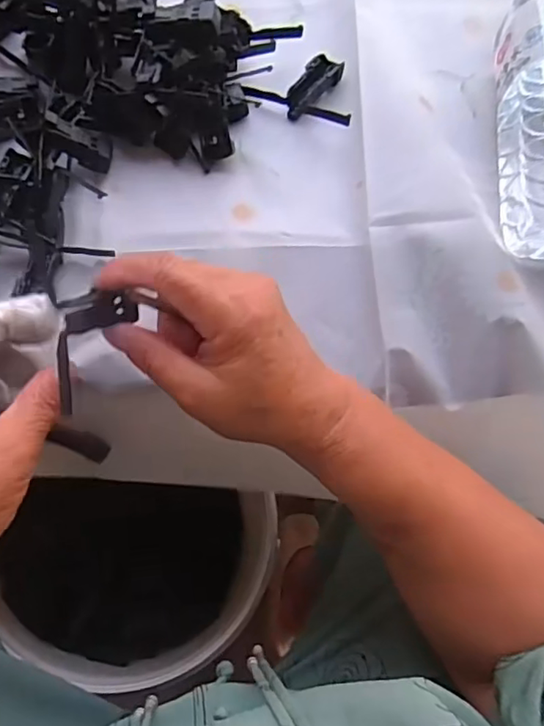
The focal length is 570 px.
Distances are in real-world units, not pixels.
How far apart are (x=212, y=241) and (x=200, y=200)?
0.04 m

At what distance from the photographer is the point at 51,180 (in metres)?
0.34

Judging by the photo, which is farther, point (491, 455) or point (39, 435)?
point (491, 455)

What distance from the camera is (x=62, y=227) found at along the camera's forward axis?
14.32 inches

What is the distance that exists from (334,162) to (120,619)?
447mm

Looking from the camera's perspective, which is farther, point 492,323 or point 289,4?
point 289,4

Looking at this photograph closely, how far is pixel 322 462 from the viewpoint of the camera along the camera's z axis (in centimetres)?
27.8

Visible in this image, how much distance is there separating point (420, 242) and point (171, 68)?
0.622ft

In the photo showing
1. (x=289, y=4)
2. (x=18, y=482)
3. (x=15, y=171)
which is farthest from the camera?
(x=289, y=4)

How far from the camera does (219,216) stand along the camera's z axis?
1.231 ft

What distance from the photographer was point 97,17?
37.5 cm

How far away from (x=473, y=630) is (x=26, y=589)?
411 millimetres

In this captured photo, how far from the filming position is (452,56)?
0.43 metres

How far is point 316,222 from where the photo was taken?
0.38 metres

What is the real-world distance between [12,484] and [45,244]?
6.42 inches

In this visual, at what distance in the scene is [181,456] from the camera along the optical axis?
1.324 ft

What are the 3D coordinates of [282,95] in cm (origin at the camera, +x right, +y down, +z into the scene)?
(0.4, -17.9, 40.1)

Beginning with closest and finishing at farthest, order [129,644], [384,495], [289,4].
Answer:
1. [384,495]
2. [289,4]
3. [129,644]

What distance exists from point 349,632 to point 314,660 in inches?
1.43

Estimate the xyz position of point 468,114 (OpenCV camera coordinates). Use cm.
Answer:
(12.9, -16.7, 42.0)

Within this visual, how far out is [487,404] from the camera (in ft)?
1.16

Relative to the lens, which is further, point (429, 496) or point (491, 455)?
point (491, 455)

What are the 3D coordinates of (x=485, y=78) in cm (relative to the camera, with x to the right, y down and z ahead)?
(14.3, -19.4, 43.0)
